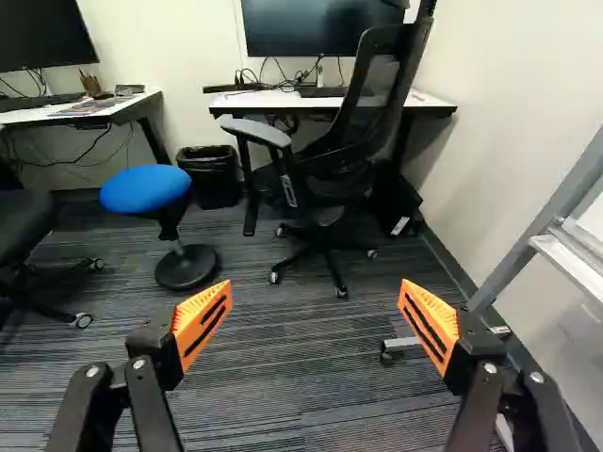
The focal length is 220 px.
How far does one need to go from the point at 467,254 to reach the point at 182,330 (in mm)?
1338

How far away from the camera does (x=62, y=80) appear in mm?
1254

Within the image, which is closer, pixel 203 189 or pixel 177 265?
pixel 177 265

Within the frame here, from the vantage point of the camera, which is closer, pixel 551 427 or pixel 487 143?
pixel 551 427

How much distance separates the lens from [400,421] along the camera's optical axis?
2.507 feet

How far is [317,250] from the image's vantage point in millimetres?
1385

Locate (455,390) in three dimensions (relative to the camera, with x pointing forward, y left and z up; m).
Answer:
(0.113, -0.075, -0.080)

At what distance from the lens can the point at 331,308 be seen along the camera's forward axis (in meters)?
1.095

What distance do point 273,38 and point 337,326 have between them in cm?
145.3

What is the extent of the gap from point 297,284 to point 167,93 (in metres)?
1.449

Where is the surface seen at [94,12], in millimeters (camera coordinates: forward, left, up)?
(1107, 1137, 1181)

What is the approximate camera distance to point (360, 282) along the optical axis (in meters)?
1.215

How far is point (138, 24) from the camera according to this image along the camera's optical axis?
1.190 m

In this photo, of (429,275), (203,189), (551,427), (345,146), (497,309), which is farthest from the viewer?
(203,189)

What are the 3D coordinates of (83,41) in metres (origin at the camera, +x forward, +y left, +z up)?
(1.074, 1.151, 0.987)

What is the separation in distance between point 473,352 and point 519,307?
1.102m

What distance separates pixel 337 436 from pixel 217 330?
0.626 m

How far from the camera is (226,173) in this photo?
5.282 ft

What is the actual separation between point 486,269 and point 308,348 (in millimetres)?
891

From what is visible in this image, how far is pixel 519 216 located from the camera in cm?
86.3

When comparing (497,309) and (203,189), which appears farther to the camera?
(203,189)

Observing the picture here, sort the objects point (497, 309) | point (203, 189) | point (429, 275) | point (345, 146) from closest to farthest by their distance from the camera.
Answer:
point (345, 146) → point (497, 309) → point (429, 275) → point (203, 189)

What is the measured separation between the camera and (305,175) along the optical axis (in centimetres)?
80.3
